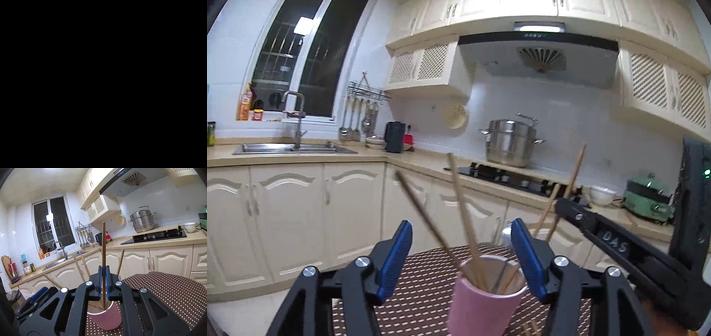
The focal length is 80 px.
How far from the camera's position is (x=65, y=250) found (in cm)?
154.3

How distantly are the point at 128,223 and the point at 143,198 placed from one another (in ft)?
1.709

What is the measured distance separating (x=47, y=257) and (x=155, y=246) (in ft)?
5.715

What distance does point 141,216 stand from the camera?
0.757 meters

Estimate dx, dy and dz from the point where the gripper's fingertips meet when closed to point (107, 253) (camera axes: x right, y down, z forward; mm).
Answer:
(46, 38, 1039)

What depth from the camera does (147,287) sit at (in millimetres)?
273

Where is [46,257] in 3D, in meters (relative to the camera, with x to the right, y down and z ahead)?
(-1.162, 0.188, 1.310)

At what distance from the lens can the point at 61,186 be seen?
1241 mm

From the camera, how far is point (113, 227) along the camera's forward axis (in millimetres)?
1691

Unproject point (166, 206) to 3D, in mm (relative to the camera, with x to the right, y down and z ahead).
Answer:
(824, -547, 698)

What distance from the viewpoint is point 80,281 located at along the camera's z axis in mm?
1071

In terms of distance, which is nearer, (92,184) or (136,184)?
(136,184)

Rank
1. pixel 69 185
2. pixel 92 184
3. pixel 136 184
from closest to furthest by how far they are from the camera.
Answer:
1. pixel 136 184
2. pixel 92 184
3. pixel 69 185

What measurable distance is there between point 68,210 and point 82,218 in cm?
42.2

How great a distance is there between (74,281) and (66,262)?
0.989ft

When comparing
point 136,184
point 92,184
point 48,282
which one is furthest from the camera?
point 92,184

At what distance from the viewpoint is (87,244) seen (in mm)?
1751

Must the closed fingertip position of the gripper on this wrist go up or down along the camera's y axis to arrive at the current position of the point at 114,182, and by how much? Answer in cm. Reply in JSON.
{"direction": "up", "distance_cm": 79.7}

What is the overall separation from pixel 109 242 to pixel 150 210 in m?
1.029

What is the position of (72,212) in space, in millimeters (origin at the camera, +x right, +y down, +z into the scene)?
(-730, -813, 1617)

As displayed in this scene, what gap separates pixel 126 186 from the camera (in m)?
0.827

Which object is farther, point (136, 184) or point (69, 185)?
point (69, 185)

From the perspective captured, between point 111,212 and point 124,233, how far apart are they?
1.528ft

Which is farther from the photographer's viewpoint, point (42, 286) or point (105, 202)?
point (105, 202)

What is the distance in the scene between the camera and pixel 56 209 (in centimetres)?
148.7

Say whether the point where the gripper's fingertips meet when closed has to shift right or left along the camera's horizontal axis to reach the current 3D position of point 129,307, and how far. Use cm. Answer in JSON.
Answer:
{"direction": "right", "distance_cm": 1.9}

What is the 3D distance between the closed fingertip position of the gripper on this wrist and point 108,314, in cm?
11.1
